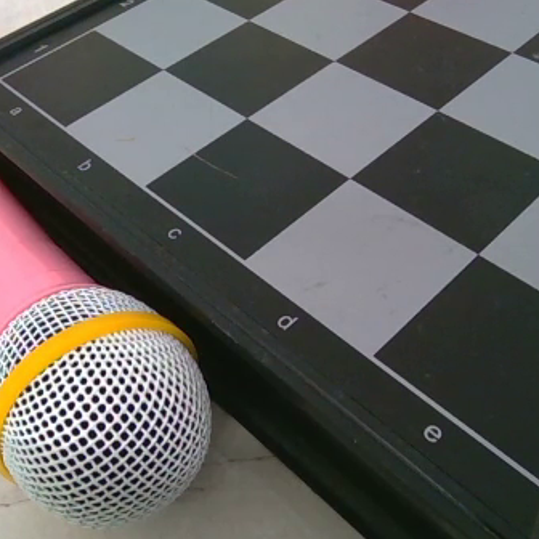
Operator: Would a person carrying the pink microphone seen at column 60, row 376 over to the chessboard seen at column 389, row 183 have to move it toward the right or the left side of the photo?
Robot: right
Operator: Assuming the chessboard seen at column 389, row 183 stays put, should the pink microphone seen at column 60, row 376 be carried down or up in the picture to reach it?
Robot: up
